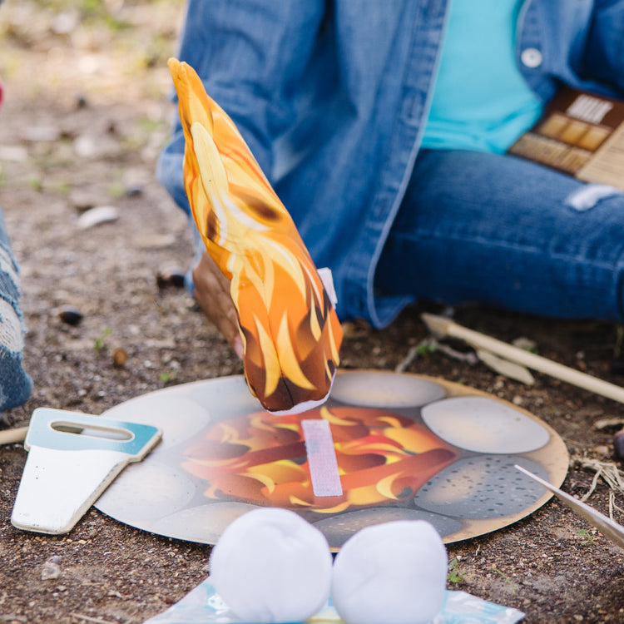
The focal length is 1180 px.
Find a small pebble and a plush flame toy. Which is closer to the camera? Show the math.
Small pebble: pixel (97, 216), depth: about 137.3 cm
Plush flame toy: pixel (256, 258), depth: about 76.2 cm
Comparison: 76.2 < 137.3
Answer: plush flame toy
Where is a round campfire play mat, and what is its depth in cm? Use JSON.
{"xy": [372, 457], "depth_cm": 86.2}
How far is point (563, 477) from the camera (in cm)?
84.1
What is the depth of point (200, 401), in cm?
93.7
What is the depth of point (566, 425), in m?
0.93
